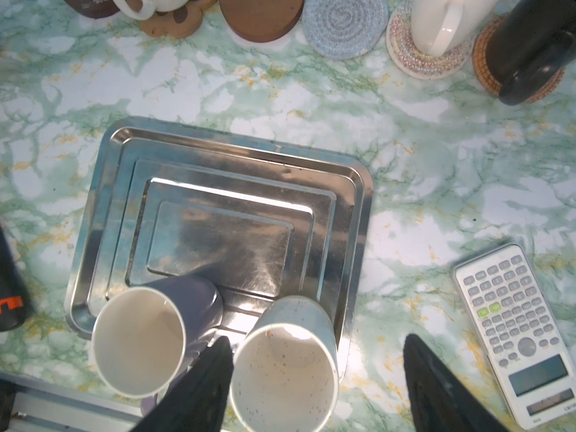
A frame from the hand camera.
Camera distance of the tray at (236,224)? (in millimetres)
309 mm from the camera.
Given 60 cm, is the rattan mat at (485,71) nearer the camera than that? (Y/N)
Y.
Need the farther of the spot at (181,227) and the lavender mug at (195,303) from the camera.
The spot at (181,227) is farther.
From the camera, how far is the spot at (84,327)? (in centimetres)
32.0 cm.
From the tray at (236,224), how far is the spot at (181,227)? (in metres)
Best guess: 0.071 m.
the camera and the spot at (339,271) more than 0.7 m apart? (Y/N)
N.
